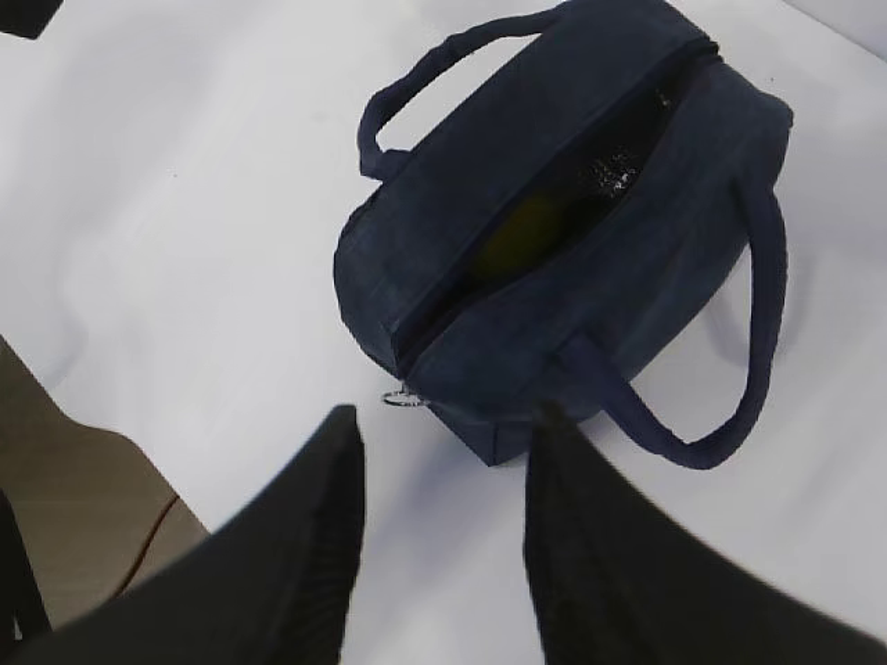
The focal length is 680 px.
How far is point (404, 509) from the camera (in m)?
0.445
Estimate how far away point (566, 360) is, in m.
0.282
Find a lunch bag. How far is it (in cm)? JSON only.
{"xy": [528, 255], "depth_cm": 29.7}
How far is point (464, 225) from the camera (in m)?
0.280
